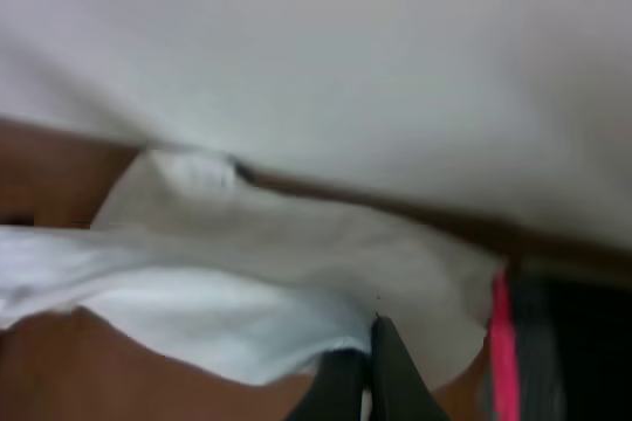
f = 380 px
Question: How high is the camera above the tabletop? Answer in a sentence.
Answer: The camera is at 18.2 inches.

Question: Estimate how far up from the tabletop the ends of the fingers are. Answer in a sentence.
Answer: I'd estimate 14.3 inches.

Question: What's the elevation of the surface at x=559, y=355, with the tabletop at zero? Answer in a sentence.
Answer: Its height is 3.9 inches.

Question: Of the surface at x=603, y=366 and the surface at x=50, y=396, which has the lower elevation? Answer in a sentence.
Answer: It's the surface at x=50, y=396.

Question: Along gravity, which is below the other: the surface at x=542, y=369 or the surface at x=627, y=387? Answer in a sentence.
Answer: The surface at x=627, y=387 is lower.

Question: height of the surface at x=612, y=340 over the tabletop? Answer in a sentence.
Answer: It's 3.3 inches up.

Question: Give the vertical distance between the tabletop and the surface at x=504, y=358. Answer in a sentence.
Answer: It's 3.8 inches up.

